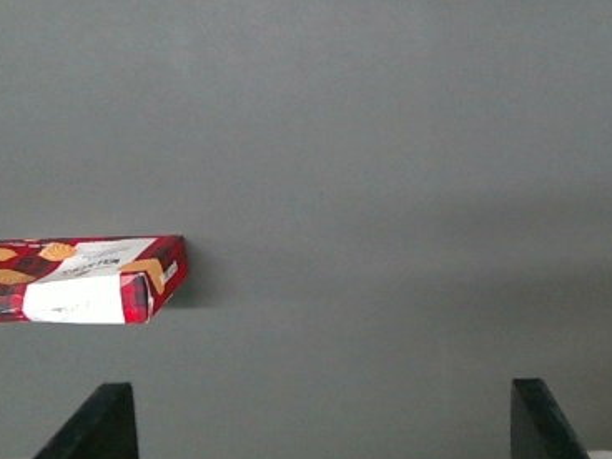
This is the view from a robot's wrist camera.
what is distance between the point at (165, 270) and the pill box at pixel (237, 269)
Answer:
pill box not found
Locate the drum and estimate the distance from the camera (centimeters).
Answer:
not in the image
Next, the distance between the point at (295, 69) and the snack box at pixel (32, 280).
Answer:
26.2 cm
